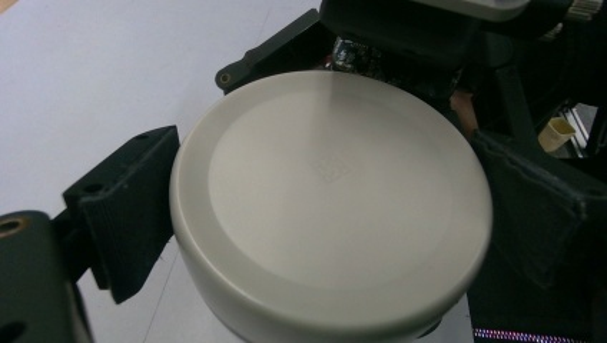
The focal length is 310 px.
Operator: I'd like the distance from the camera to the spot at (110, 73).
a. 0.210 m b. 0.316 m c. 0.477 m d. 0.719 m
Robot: b
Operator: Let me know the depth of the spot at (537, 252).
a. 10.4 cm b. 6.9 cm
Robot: b
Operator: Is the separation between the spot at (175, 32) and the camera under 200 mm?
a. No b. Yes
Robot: a
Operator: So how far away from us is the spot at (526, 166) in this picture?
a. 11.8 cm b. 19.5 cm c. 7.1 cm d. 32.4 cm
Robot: c
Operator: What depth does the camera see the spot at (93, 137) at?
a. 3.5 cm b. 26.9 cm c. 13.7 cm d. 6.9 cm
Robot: b
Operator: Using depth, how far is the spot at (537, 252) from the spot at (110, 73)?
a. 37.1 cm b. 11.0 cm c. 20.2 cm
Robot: a
